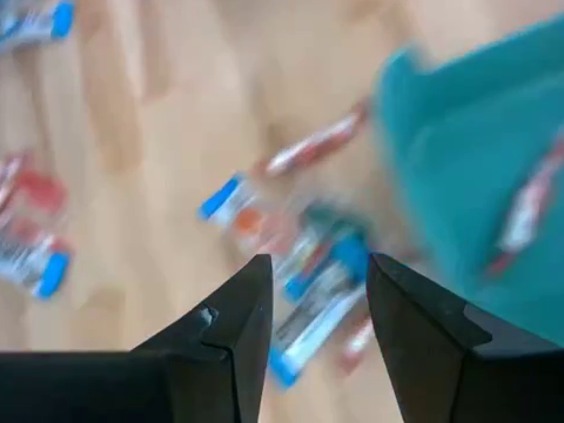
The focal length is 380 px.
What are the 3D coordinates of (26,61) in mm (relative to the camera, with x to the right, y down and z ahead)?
(-242, -142, 366)

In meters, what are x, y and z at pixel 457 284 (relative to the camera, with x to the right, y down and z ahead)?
(0.100, 0.042, 0.215)

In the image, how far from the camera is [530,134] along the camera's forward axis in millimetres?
217

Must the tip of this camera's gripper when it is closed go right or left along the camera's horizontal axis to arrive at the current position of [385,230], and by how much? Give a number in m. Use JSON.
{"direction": "right", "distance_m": 0.050}

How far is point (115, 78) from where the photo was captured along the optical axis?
329mm

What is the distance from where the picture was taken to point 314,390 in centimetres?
23.3

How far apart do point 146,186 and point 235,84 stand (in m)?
0.104

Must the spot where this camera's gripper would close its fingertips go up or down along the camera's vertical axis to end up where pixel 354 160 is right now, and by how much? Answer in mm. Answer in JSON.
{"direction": "up", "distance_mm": 51}

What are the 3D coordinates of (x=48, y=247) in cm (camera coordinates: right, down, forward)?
(-18.3, 2.8, 30.5)

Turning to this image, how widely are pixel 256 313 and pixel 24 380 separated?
4.4 centimetres

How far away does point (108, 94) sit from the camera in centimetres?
32.7

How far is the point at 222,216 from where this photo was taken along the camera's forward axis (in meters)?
0.263

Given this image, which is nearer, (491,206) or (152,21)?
(491,206)

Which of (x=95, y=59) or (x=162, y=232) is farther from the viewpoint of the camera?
(x=95, y=59)

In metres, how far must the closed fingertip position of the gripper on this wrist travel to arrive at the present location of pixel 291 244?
0.132

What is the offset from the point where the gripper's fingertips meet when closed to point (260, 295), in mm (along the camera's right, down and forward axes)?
(-18, 0, -30)

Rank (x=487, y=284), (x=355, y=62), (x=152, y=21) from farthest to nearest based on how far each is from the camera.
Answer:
1. (x=152, y=21)
2. (x=355, y=62)
3. (x=487, y=284)

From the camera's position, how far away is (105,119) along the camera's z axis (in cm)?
32.3

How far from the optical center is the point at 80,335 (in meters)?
0.292

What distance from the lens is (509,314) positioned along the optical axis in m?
0.202

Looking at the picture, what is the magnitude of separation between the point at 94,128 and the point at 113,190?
0.200 ft

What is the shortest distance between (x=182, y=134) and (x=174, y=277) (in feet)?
0.356

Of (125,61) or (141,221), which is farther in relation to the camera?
(125,61)

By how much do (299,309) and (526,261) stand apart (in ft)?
0.434

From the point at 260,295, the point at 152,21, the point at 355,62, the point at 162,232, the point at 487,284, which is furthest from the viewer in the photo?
the point at 152,21

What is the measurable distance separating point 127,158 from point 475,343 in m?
0.299

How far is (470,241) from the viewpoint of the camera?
0.714 ft
